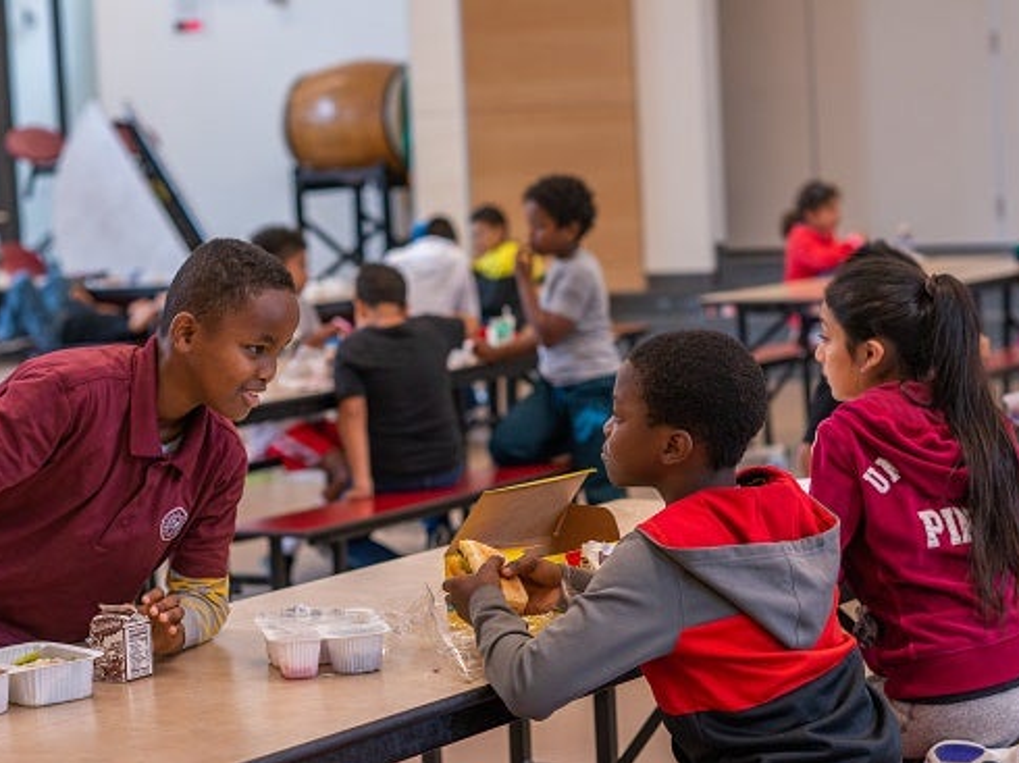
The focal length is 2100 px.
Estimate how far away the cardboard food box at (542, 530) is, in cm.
315.2
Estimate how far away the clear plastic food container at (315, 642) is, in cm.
274.8
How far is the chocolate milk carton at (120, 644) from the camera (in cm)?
276.0
